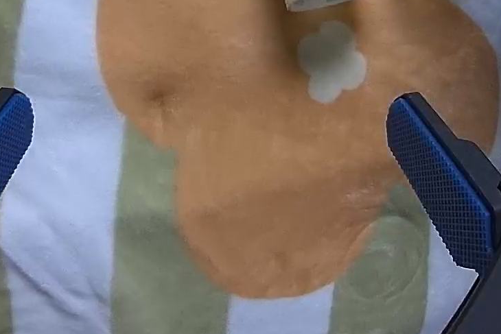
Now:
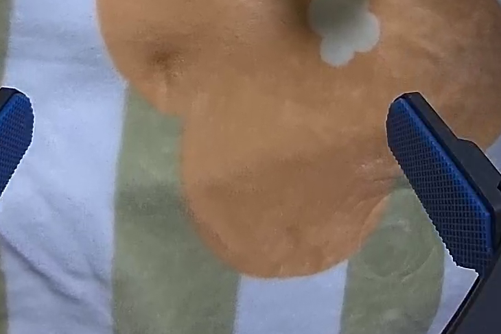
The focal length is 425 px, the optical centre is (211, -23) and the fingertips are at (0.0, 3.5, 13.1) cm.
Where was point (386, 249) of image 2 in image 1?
[370, 273]
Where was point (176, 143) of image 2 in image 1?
[170, 174]
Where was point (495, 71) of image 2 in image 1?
[481, 104]
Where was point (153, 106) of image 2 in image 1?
[150, 140]
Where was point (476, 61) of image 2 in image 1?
[461, 95]
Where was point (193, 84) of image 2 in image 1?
[187, 119]
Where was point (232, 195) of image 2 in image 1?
[223, 223]
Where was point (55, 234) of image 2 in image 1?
[58, 256]
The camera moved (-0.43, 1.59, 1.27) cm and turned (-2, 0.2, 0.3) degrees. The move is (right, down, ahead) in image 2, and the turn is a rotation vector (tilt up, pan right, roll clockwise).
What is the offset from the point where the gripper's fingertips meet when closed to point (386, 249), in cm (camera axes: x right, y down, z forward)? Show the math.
Same point in image 1: (370, 273)
Lens distortion: too large to triangulate
Estimated depth ≈ 20.7 cm
Right of the camera ≈ 10.8 cm
Down from the camera ≈ 16.9 cm
Offset = (right, down, depth) − fingertips = (10.8, 16.9, 20.7) − (0.0, 3.5, 13.1) = (10.8, 13.4, 7.6) cm
Between the fingers? no
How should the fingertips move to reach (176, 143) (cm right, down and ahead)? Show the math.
Same point in image 1: (170, 174)
Lens distortion: too large to triangulate
Estimated depth ≈ 20.9 cm
Right of the camera ≈ -1.9 cm
Down from the camera ≈ 8.7 cm
Offset = (right, down, depth) − fingertips = (-1.9, 8.7, 20.9) − (0.0, 3.5, 13.1) = (-1.9, 5.2, 7.8) cm
Between the fingers? no
